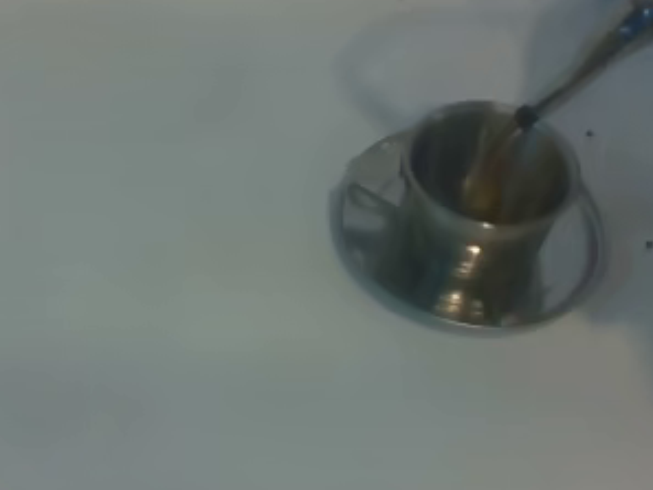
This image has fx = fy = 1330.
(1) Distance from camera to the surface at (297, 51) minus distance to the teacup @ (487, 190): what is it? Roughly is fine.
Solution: ~9 cm
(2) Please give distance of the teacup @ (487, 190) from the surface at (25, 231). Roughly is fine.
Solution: ~14 cm
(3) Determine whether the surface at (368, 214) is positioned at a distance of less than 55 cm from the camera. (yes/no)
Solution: yes
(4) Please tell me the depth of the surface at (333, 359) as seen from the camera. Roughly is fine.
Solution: ~38 cm
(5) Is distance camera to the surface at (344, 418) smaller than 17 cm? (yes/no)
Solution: no
